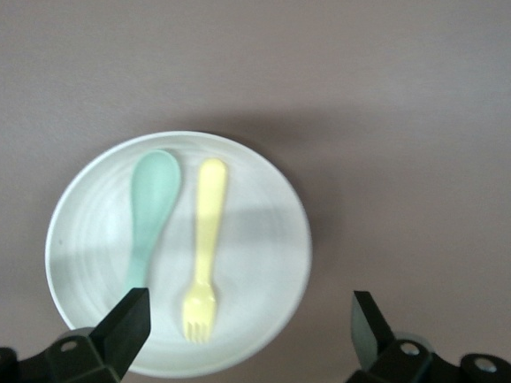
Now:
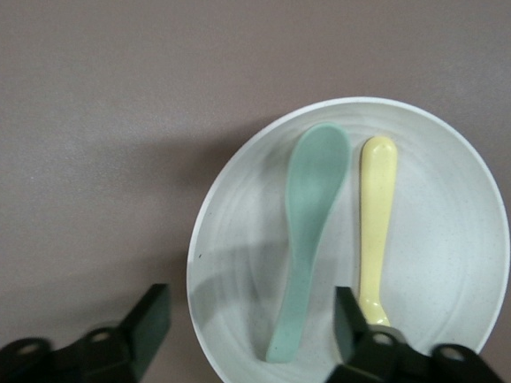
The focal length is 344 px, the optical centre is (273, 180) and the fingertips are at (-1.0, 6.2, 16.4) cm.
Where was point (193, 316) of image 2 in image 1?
[48, 283]
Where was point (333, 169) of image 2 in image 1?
[168, 183]
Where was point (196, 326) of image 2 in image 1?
[51, 291]
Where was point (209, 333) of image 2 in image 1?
[64, 296]
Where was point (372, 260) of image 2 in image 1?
[204, 251]
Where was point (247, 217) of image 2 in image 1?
[106, 213]
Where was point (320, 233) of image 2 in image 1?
[157, 230]
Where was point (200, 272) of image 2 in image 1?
[59, 253]
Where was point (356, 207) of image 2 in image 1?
[195, 210]
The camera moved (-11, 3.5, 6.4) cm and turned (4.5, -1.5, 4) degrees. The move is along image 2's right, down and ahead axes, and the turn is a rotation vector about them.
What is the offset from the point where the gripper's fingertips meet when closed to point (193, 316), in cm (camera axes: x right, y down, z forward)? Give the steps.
In image 1: (48, 283)
Lens distortion: small
Corrected for the turn = (48, 283) rotated by (-4.5, 1.5, -4) degrees = (63, 327)
Disparity in x = 63 − 193 = -130 px
Pixels from centre = 63 − 273 = -210 px
Depth = (focal length × move right − pixels from centre × move ahead) / disparity = (344 × (-11) − (-210) × 6.4) / (-130) = (-3784 − (-1344)) / (-130) = -2440 / (-130) = 18.8 cm
Right of the camera = (x − centre x) × depth / focal length = (193 − 273) × 18.8 / 344 = -4.4 cm
Down from the camera = (y − centre y) × depth / focal length = (316 − 180) × 18.8 / 344 = 7.4 cm
From the fingertips = (right, down, depth) − fingertips = (-4.4, 7.4, 18.8) − (-1.0, 6.2, 16.4) = (-3.4, 1.2, 2.4) cm
Would closing now pinch that exact spot? no
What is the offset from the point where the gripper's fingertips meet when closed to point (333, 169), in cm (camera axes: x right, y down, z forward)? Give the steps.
In image 1: (168, 183)
Lens distortion: small
Corrected for the turn = (168, 183) rotated by (-4.5, 1.5, -4) degrees = (179, 217)
Disparity in x = 179 − 333 = -154 px
Pixels from centre = 179 − 273 = -94 px
Depth = (focal length × move right − pixels from centre × move ahead) / disparity = (344 × (-11) − (-94) × 6.4) / (-154) = (-3784 − (-601.6)) / (-154) = -3182.4 / (-154) = 20.7 cm
Right of the camera = (x − centre x) × depth / focal length = (333 − 273) × 20.7 / 344 = 3.6 cm
Down from the camera = (y − centre y) × depth / focal length = (169 − 180) × 20.7 / 344 = -0.7 cm
From the fingertips = (right, down, depth) − fingertips = (3.6, -0.7, 20.7) − (-1.0, 6.2, 16.4) = (4.6, -6.9, 4.3) cm
Would closing now pinch that exact spot? no
